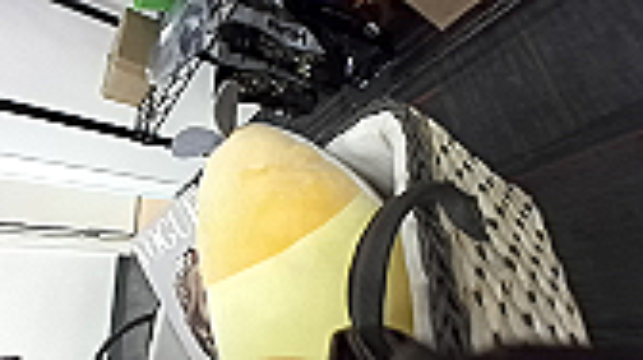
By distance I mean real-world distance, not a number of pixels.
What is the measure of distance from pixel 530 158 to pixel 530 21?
0.306m

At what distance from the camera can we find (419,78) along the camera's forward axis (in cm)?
92.8

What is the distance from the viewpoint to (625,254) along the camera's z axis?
0.538 m

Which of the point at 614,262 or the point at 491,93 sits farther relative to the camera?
the point at 491,93

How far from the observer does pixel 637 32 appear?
0.573 m

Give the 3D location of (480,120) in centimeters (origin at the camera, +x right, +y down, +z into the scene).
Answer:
(38.7, -14.4, 76.7)

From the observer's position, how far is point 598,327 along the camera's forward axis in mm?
549

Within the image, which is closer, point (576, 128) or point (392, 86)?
point (576, 128)

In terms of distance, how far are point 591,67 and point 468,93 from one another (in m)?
0.234

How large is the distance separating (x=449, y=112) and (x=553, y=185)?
293 millimetres

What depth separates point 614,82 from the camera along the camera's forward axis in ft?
1.919

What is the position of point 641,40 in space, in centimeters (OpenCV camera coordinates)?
(56.3, -24.4, 56.7)

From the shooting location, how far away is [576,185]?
23.78 inches

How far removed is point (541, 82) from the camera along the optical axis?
67.9 cm

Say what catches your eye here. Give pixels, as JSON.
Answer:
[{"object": "yellow plush toy", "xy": [269, 231]}]

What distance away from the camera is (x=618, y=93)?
1.898ft

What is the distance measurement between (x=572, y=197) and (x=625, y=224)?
0.085 metres
